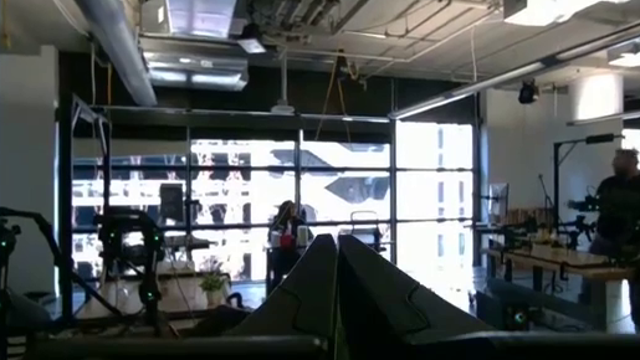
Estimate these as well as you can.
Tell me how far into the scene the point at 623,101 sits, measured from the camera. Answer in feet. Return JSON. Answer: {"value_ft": 16.0}
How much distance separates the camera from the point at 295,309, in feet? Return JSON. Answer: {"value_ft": 0.2}
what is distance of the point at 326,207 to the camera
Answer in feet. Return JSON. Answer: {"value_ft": 16.2}
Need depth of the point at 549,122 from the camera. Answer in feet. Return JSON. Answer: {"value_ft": 17.2}
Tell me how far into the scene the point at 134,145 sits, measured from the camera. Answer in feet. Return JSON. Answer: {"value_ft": 14.7}
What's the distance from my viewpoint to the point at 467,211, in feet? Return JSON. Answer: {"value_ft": 17.5}
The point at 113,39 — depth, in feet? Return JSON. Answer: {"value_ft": 9.3}
